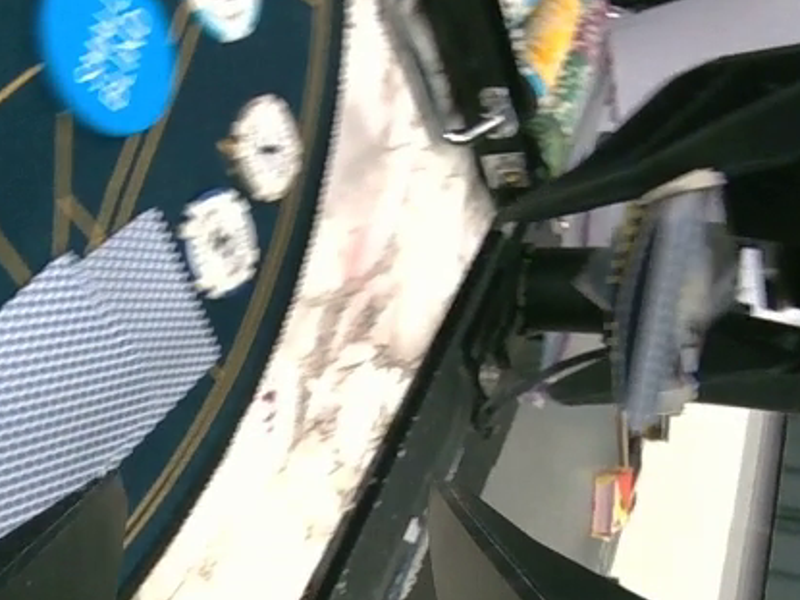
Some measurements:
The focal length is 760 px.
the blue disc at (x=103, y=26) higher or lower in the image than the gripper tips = higher
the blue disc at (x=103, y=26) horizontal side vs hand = left
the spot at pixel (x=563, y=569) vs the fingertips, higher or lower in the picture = lower
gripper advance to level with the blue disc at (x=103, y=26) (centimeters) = 15
